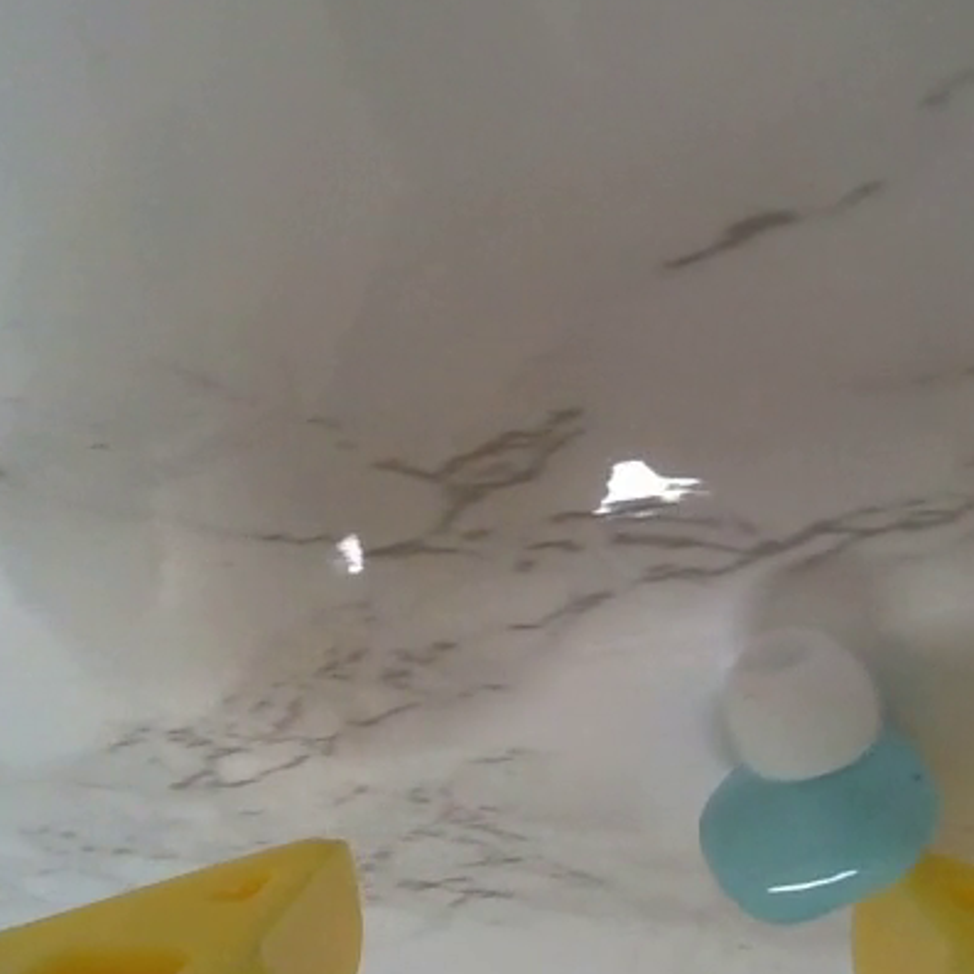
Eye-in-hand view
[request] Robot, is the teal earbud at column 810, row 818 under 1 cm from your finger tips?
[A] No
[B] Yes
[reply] A
